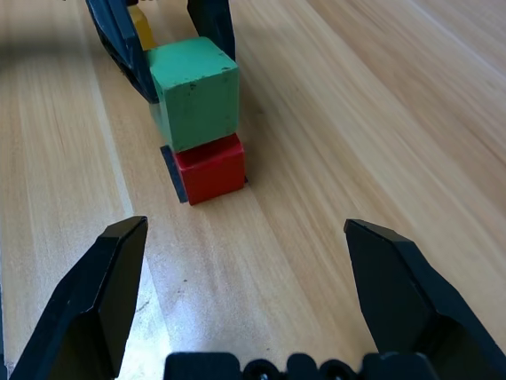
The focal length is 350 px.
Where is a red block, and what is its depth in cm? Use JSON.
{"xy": [212, 167], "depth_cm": 21.3}
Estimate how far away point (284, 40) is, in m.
0.319
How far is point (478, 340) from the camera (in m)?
0.073
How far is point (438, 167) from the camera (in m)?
0.235
